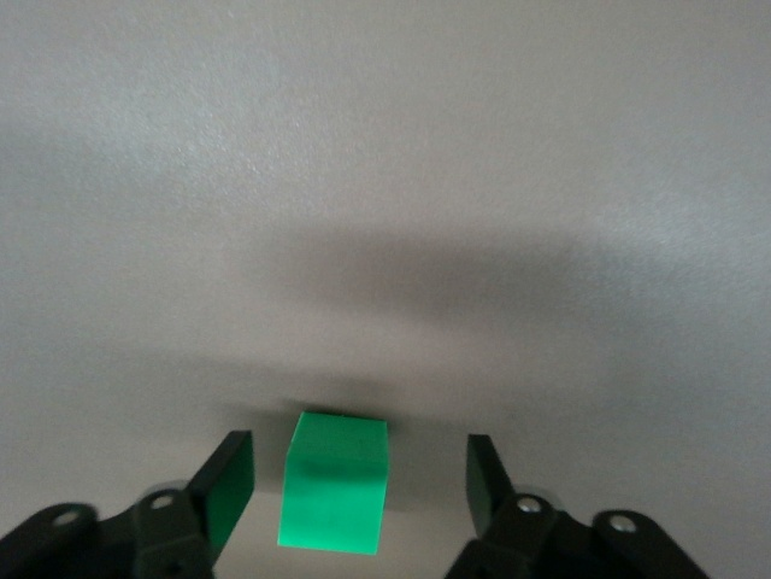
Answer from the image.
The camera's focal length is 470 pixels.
Any idea how wide the green cube is in millimeters? -> The green cube is roughly 32mm across.
How long is the green cube physically in millimeters? -> Judging from the image, the green cube is about 47mm long.
